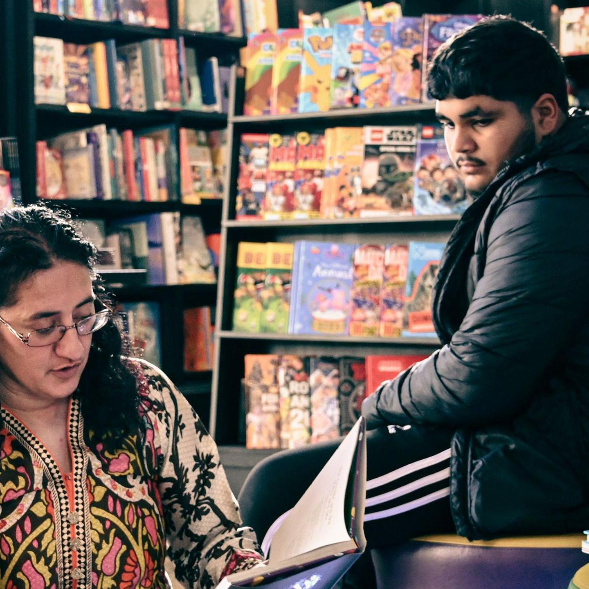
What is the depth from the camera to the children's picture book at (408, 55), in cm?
343.2
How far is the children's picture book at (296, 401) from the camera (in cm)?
361.9
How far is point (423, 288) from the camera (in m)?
3.367
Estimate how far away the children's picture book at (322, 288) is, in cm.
352.5
